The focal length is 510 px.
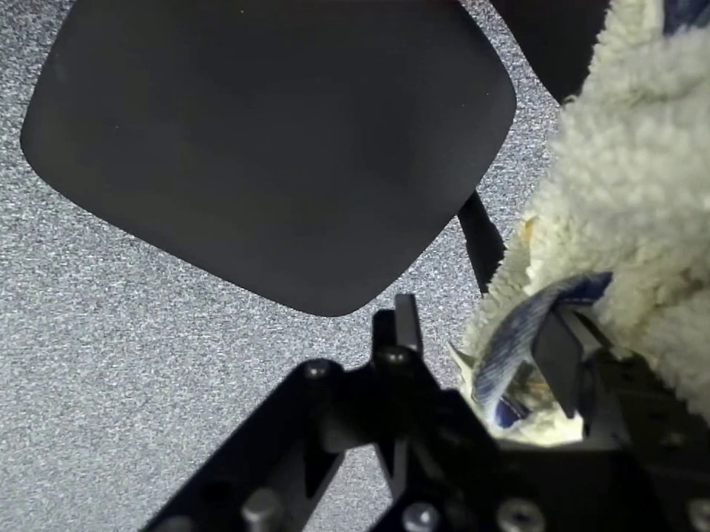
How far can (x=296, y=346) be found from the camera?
139.0cm

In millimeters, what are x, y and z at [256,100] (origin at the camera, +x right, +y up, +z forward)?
(-103, 174, 536)

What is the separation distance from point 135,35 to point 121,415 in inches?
49.38

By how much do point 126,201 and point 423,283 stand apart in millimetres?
871

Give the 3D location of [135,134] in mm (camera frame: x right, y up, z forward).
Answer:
(-227, 137, 537)

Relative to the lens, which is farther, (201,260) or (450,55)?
(201,260)

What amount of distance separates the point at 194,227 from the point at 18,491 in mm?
1501

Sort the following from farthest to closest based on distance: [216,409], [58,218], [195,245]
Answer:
[216,409], [58,218], [195,245]

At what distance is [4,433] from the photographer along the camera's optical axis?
1452 mm

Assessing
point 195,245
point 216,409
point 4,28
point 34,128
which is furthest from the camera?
point 216,409

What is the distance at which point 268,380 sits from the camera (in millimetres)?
1455

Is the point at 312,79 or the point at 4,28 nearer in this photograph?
the point at 312,79

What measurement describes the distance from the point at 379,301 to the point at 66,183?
0.882m

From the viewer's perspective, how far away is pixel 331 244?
652 mm

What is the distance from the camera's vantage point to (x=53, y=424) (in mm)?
1455

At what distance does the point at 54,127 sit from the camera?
521 mm

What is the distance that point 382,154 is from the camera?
1.941ft

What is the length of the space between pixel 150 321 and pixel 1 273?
32.3 cm

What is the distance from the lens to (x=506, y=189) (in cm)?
117.4

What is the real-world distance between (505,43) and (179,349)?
1.063 meters

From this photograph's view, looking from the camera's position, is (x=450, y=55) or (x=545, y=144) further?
(x=545, y=144)

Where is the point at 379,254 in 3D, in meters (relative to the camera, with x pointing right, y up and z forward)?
(0.034, 0.015, 0.671)

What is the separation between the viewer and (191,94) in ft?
1.710
